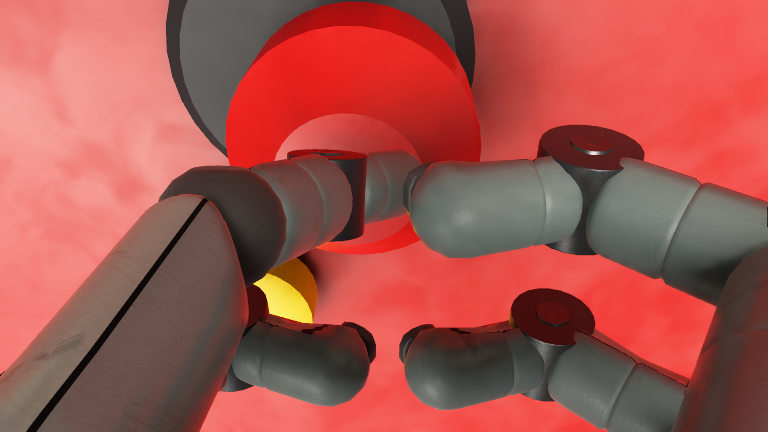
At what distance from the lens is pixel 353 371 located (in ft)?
0.349

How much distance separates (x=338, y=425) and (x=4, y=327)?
186mm

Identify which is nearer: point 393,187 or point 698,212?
point 698,212

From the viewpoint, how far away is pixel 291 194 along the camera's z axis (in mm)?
90

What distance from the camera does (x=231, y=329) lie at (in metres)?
0.067

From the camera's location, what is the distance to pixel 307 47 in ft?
0.523

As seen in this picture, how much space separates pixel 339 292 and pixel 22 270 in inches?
5.99

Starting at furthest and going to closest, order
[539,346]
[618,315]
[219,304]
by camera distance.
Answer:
1. [618,315]
2. [539,346]
3. [219,304]

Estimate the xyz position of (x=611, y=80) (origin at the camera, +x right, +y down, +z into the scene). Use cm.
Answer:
(8.5, -5.0, 21.5)

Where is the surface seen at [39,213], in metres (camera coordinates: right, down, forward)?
(-0.154, -0.001, 0.257)

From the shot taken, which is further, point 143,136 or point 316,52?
point 143,136

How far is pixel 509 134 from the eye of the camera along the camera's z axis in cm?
22.8

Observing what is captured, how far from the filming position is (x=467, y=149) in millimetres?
174

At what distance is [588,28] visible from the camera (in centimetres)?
20.4

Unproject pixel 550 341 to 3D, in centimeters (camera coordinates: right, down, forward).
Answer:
(3.1, 2.3, 10.7)

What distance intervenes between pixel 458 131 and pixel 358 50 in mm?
37

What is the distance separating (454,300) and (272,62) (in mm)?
158

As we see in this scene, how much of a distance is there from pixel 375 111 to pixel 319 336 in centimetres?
7.0

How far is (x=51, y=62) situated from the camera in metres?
0.217

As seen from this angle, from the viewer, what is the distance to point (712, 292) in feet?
0.261

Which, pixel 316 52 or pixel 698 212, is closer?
pixel 698 212

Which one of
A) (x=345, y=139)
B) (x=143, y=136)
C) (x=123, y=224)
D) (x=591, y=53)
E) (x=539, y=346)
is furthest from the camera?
(x=123, y=224)

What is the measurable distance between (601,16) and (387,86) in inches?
3.70
